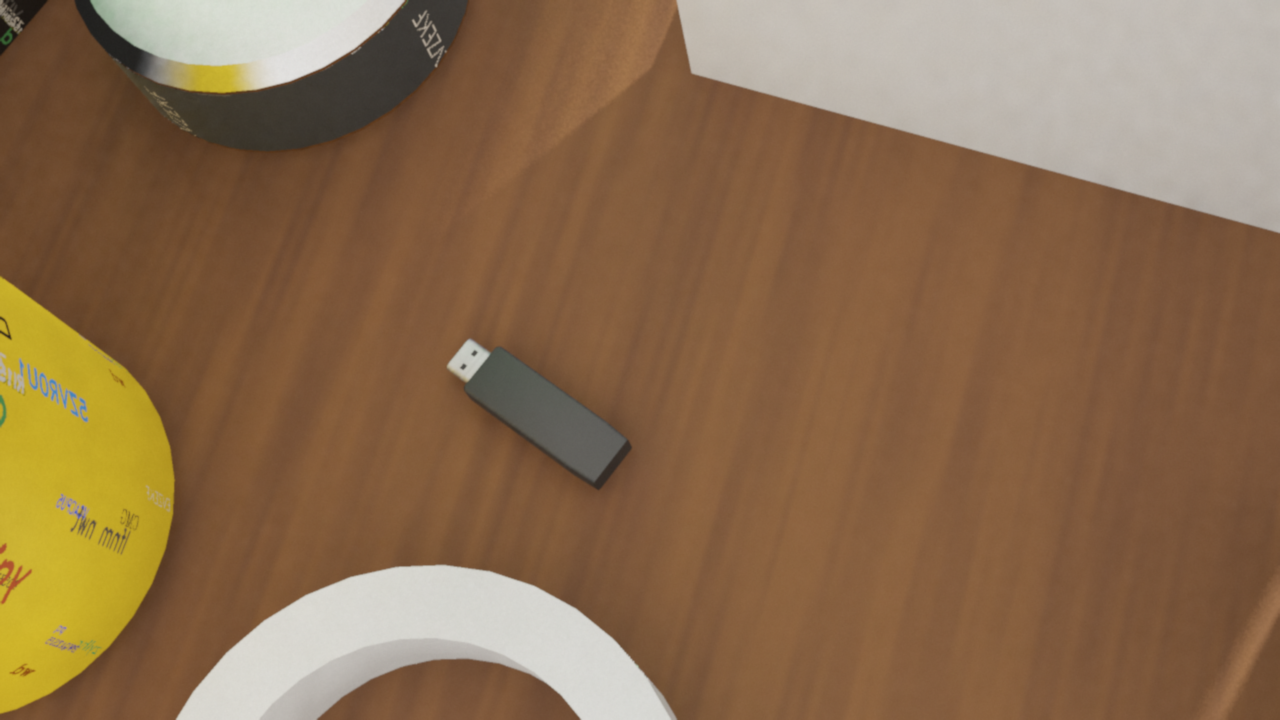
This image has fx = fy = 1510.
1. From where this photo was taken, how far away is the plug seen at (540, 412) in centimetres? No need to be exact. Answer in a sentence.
The scene depth at the plug seen at (540, 412) is 31 centimetres.
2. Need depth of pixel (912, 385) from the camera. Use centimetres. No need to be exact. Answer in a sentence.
The distance from the camera to pixel (912, 385) comes out to 31 centimetres.
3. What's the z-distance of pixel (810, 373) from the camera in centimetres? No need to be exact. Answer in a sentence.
The camera sees pixel (810, 373) at a depth of 31 centimetres.
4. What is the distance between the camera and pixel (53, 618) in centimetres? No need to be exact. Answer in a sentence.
The distance from the camera to pixel (53, 618) is 28 centimetres.
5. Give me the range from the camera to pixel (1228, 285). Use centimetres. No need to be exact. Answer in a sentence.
The range from the camera to pixel (1228, 285) is 30 centimetres.
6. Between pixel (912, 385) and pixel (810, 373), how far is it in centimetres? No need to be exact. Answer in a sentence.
The segment joining pixel (810, 373) and pixel (912, 385) has a length of 2 centimetres.
